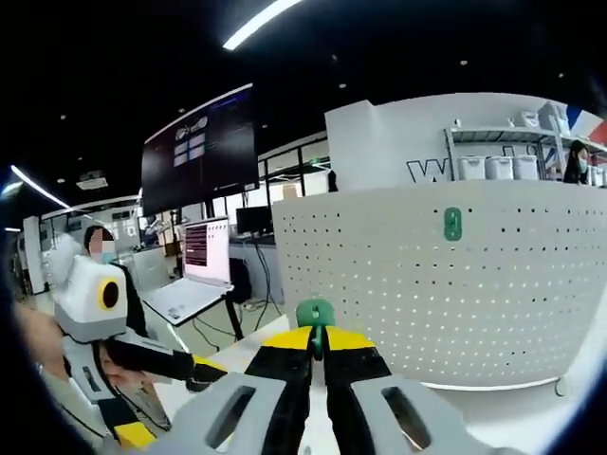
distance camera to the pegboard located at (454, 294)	22.9cm.
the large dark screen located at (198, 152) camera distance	53.4cm.
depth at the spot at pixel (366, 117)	242.6cm.
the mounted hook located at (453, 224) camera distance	22.1cm.
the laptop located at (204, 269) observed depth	68.1cm.
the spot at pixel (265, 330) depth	55.5cm.
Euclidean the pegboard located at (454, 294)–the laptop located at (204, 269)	77.7cm.
